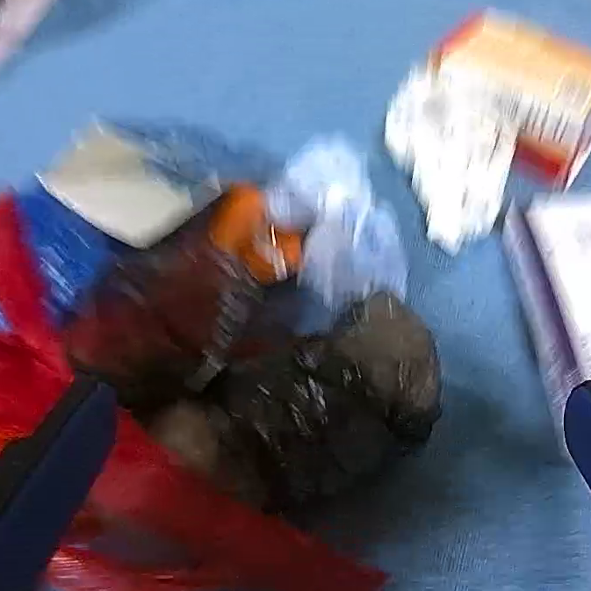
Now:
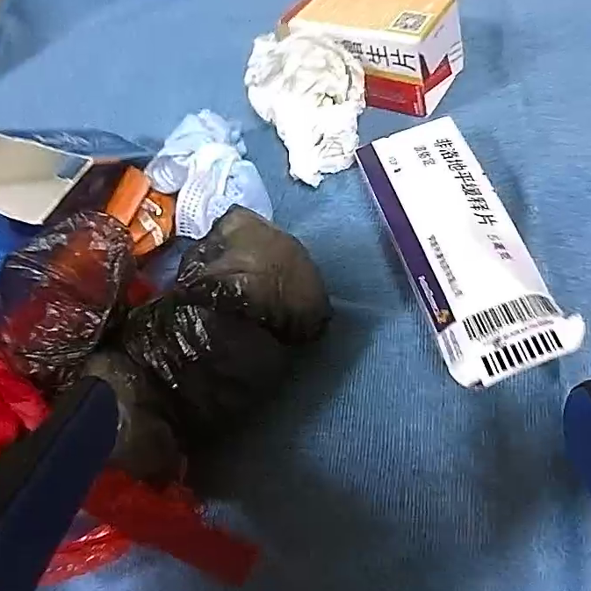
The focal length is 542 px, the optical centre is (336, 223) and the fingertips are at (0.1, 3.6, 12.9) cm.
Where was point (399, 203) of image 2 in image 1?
[549, 289]
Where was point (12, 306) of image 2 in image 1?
[102, 327]
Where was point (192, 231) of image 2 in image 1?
[318, 284]
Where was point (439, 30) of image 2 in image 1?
out of view
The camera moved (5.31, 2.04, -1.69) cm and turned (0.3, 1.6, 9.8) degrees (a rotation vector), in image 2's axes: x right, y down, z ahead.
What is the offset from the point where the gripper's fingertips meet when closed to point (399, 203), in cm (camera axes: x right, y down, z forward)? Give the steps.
Match in image 1: (549, 289)
Lens distortion: too large to triangulate
Depth by eye ≈ 19.9 cm
Right of the camera = (x − centre x) × depth / focal length = (399 − 336) × 19.9 / 542 = 2.3 cm
Down from the camera = (y − centre y) × depth / focal length = (203 − 223) × 19.9 / 542 = -0.7 cm
From the fingertips = (right, down, depth) − fingertips = (2.3, -0.7, 19.9) − (0.1, 3.6, 12.9) = (2.2, -4.3, 7.0) cm
Between the fingers? no
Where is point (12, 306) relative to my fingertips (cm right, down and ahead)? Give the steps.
Match in image 1: (102, 327)
Lens distortion: too large to triangulate
Depth by eye ≈ 16.4 cm
Right of the camera ≈ -11.3 cm
Down from the camera ≈ 2.9 cm
From the fingertips = (right, down, depth) − fingertips = (-11.3, 2.9, 16.4) − (0.1, 3.6, 12.9) = (-11.4, -0.7, 3.5) cm
Between the fingers? no
